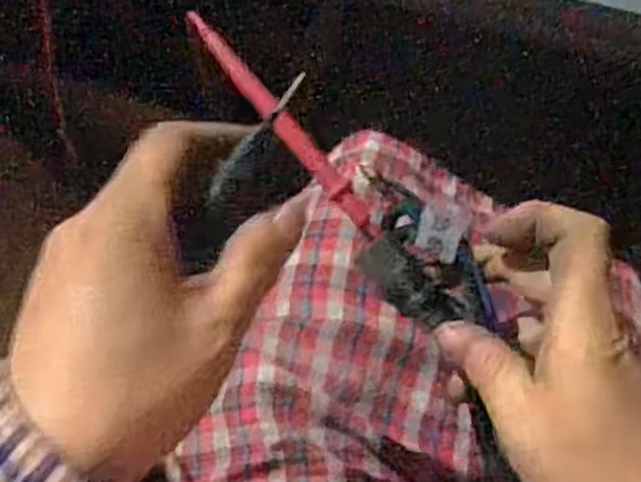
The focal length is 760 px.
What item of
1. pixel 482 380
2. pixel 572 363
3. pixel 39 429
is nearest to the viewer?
pixel 39 429

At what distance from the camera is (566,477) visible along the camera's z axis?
295 millimetres

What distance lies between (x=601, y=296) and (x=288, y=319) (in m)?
0.173

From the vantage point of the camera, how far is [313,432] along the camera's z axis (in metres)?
0.391

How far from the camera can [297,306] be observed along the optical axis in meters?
0.420

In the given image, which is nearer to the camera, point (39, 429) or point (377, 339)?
point (39, 429)

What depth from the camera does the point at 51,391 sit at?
22.8 centimetres

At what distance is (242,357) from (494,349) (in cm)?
14.1

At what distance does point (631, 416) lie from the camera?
0.959ft

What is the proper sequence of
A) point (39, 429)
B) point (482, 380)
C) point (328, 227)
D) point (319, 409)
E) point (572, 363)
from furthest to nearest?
point (328, 227) > point (319, 409) > point (482, 380) > point (572, 363) > point (39, 429)

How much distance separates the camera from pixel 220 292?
0.817 feet

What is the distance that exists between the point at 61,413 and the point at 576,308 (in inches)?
7.47

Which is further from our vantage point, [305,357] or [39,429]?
[305,357]

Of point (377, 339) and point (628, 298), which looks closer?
point (377, 339)

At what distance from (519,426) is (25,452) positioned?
0.186 m

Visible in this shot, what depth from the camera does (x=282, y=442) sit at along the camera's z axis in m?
0.389

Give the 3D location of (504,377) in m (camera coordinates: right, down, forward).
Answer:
(0.076, 0.056, 0.322)

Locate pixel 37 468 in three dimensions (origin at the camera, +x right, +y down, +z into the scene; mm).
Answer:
(-79, 63, 214)

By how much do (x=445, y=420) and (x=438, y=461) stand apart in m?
0.021

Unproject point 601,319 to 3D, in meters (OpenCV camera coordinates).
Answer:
(0.106, 0.029, 0.296)

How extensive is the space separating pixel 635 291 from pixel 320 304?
0.764ft

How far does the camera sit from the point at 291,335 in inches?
16.26

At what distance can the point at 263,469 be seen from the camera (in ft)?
1.281
